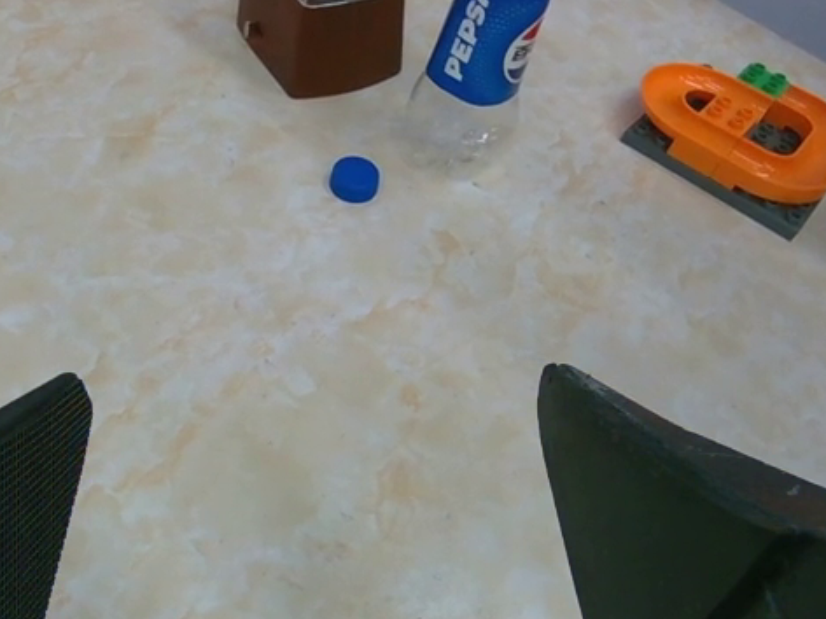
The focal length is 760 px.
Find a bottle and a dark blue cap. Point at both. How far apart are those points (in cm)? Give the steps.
Bottle: at (464, 95), depth ≈ 43.3 cm
Dark blue cap: at (356, 173), depth ≈ 46.4 cm
Offset in the image plane ≈ 7.3 cm
Depth offset = 46.4 - 43.3 = 3.1 cm
Distance = sqrt(offset in the image plane^2 + depth offset^2) = sqrt(7.3^2 + 3.1^2) = 7.9 cm
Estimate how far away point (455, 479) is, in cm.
35.5
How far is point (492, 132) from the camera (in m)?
0.458
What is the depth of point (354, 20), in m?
0.495
